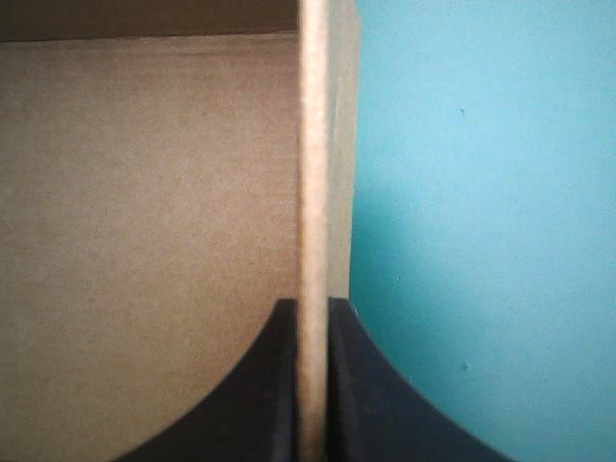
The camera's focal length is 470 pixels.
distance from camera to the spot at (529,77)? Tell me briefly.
The z-distance from the camera to the spot at (529,77) is 0.33 m.

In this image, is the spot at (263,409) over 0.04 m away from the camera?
yes

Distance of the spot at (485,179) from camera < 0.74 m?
yes

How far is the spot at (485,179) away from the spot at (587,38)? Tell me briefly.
Between the spot at (485,179) and the spot at (587,38), the distance is 0.12 m.

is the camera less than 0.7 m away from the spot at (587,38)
yes

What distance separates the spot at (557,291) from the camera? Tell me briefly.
The distance from the camera to the spot at (557,291) is 0.30 m.

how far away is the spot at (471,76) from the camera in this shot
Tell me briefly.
The distance from the camera to the spot at (471,76) is 0.34 m.

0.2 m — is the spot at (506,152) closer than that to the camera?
no

